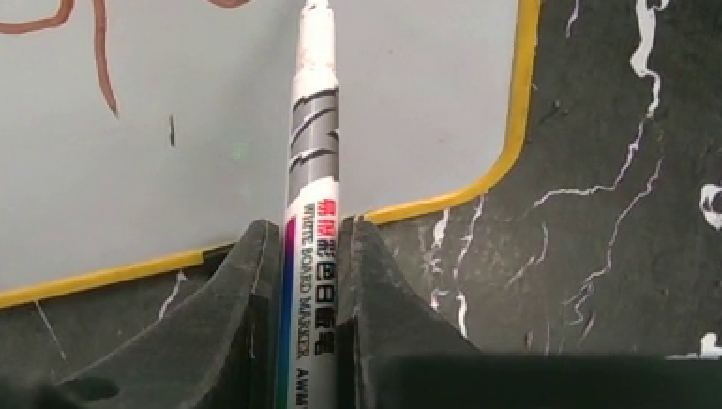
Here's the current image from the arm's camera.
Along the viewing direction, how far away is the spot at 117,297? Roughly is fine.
around 28 centimetres
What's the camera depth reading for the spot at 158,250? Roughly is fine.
around 25 centimetres
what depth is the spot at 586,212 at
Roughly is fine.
around 31 centimetres
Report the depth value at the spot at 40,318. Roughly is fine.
around 28 centimetres
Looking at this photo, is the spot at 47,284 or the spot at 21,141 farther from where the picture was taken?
the spot at 47,284
